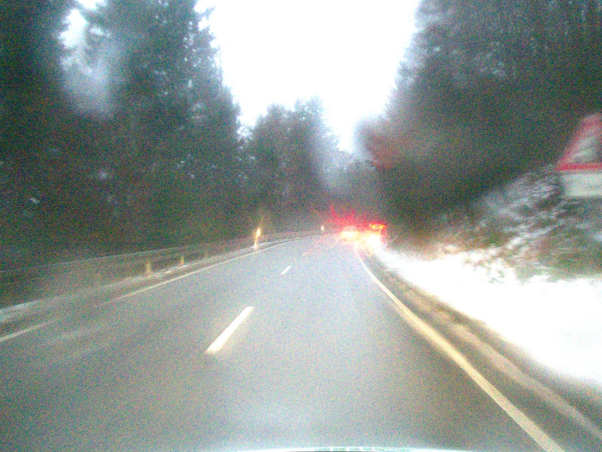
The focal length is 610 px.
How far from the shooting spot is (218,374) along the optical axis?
6548 mm

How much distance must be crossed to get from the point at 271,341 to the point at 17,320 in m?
4.13

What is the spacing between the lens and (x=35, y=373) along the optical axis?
6383mm

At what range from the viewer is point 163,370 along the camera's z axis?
660 centimetres

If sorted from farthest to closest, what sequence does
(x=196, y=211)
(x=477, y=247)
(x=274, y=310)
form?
(x=196, y=211) → (x=477, y=247) → (x=274, y=310)

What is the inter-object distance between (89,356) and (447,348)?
4.40 m

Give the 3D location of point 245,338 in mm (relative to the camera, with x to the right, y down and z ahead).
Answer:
(-759, 1466, 8363)

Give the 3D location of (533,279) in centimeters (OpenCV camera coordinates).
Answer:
(591, 130, 1520)

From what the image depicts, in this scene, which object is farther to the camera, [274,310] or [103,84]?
[103,84]

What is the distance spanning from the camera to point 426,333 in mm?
8910

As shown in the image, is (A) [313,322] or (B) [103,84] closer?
(A) [313,322]

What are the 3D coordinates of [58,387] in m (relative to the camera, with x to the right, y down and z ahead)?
(-2.32, 1.47, 5.95)

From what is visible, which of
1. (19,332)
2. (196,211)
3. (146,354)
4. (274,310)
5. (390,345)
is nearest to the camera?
(146,354)

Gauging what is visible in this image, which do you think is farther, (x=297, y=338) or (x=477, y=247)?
(x=477, y=247)

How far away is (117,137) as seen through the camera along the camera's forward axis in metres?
25.4

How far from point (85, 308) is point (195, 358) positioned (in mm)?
5189

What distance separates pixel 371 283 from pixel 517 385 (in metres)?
11.0

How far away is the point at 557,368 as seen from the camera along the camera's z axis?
6.26 metres

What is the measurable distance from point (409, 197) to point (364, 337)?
149 feet

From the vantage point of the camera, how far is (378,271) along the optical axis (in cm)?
2218

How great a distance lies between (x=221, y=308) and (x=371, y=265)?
15.0 metres

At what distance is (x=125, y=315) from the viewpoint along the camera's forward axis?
10.4 meters

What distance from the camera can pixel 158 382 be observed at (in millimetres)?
6108
